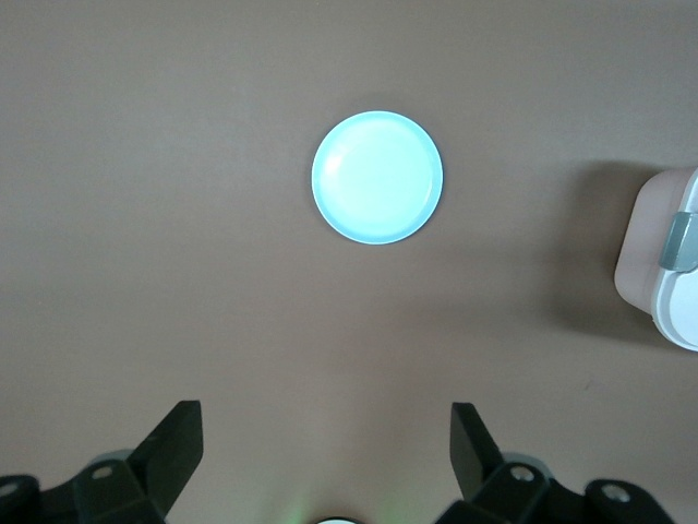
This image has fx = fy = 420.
I need the width of the blue plate. Use inches. Return JSON. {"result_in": 7.3}
The blue plate — depth in inches? Return JSON. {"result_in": 23.9}
